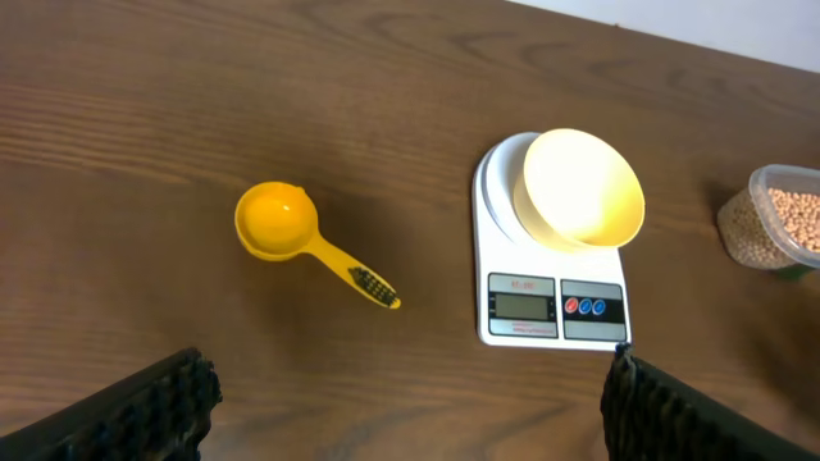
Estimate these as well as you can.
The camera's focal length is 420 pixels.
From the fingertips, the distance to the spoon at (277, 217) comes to 291 millimeters.
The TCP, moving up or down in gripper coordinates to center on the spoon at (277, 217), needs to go 75 millimeters down.
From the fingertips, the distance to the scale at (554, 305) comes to 313 millimeters.
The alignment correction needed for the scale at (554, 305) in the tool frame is 128 millimeters to the right and 155 millimeters down.
